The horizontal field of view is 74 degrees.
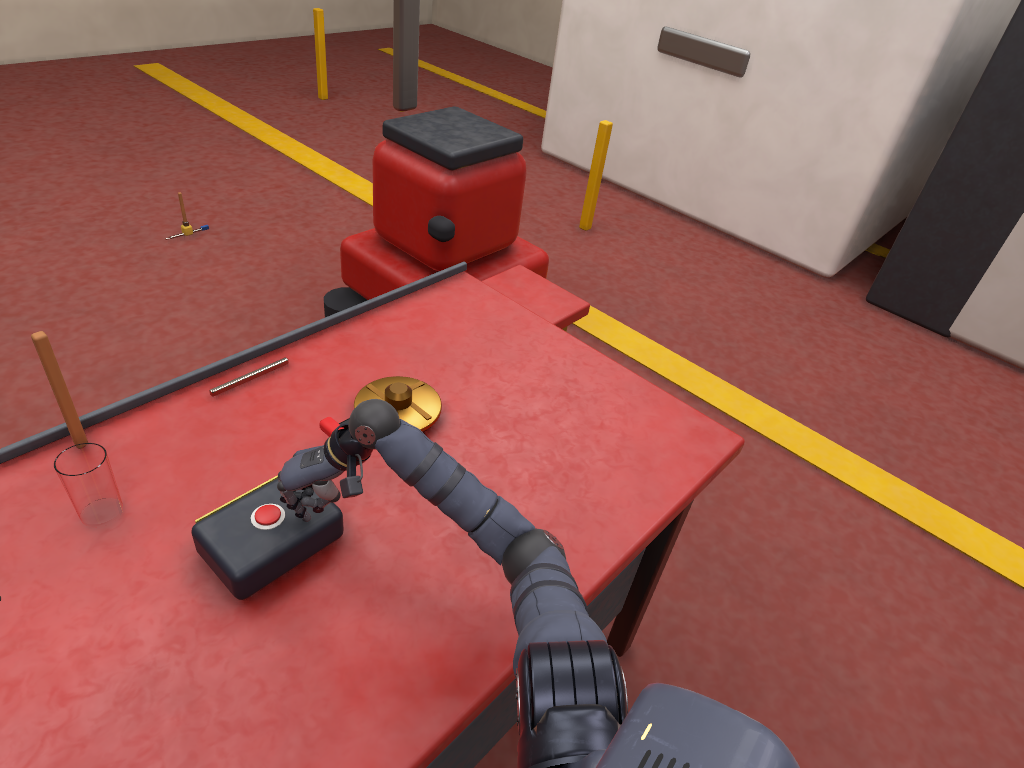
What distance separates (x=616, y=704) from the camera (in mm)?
629

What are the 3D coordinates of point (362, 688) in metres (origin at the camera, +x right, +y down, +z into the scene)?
(-0.213, 0.433, 0.962)

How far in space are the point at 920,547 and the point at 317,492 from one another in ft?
7.627

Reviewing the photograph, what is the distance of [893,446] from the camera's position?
288.4cm

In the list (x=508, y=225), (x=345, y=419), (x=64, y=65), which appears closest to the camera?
(x=345, y=419)

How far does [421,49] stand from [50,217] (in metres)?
4.556

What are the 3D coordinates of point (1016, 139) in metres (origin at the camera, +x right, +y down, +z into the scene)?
(2.309, -1.119, 3.093)

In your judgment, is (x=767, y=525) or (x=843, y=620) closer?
(x=843, y=620)

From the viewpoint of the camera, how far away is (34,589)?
101.9 cm

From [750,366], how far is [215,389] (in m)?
2.536

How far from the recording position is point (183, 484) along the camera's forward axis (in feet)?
3.952

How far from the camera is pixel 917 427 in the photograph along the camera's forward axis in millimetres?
3007

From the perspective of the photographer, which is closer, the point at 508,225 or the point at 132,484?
the point at 132,484

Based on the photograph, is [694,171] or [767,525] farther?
[694,171]

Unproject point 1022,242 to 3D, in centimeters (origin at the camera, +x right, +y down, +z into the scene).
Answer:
(244.3, -67.7, 323.4)

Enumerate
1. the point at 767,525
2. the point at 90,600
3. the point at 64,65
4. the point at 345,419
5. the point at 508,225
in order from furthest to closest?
the point at 64,65 → the point at 508,225 → the point at 767,525 → the point at 345,419 → the point at 90,600

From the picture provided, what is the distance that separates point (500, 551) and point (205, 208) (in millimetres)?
3509

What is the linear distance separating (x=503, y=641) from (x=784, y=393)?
2.425m

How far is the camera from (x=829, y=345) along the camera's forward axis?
3452 mm

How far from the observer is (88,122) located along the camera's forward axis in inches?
178.30

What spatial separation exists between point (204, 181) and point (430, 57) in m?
3.567

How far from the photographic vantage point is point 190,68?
5.640 metres

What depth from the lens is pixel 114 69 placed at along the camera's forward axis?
212.61 inches
